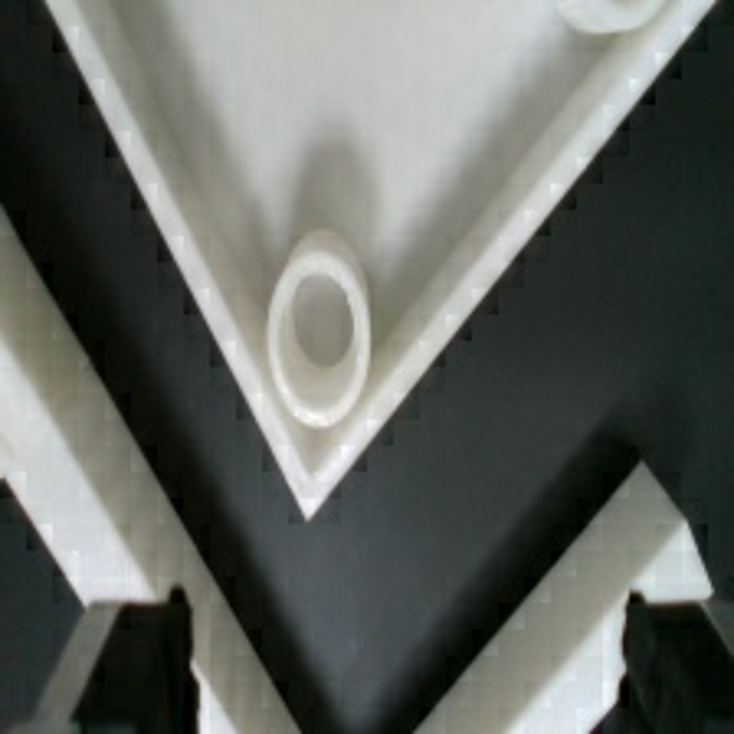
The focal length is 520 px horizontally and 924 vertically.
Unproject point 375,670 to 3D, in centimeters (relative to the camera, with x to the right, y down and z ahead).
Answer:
(0.1, 7.3, 21.9)

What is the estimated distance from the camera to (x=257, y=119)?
0.589 ft

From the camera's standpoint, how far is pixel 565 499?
20.8cm

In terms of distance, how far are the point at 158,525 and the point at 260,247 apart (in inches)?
2.62

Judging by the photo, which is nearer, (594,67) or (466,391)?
(594,67)

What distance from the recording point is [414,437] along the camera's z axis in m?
0.202

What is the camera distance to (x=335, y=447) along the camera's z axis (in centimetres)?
17.2

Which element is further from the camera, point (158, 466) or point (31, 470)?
point (158, 466)

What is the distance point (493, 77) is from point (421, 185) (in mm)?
32

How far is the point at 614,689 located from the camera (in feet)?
0.633

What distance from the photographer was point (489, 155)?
0.185 meters

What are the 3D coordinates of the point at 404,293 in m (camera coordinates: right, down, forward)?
(0.012, -0.014, 0.191)

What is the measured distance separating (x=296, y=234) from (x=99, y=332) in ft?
0.244

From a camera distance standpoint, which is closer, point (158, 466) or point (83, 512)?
point (83, 512)

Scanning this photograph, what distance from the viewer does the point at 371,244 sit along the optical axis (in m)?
0.189

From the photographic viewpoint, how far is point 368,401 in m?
0.170

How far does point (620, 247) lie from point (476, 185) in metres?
0.056
